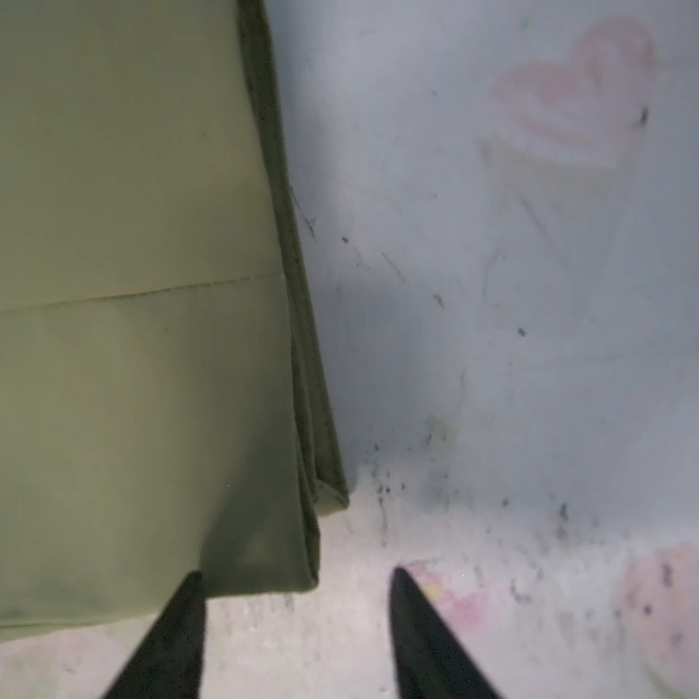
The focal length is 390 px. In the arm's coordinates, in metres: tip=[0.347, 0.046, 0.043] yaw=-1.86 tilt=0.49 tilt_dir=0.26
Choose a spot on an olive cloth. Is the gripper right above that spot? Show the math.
Olive cloth: pixel (28, 420)
Where the gripper would land: (311, 538)
Error right in the image ≈ -0.080 m
Error up in the image ≈ 0.034 m
Image right, in the arm's axes = (cos(yaw), sin(yaw)) = (cos(-1.86), sin(-1.86)) = (-0.285, -0.958)
Image up, in the arm's axes = (-sin(yaw), cos(yaw)) = (0.958, -0.285)
Move = error right * image right + error up * image up = -0.080 * (-0.285, -0.958) + 0.034 * (0.958, -0.285) = (0.055, 0.067) m
Target = tip + move = (0.347, 0.046) + (0.055, 0.067) = (0.402, 0.113) m
Length of the move = sqrt(0.055^2 + 0.067^2) = 0.087 m
Lined up (within 0.02 m)? 0.087 >= 0.02, so no
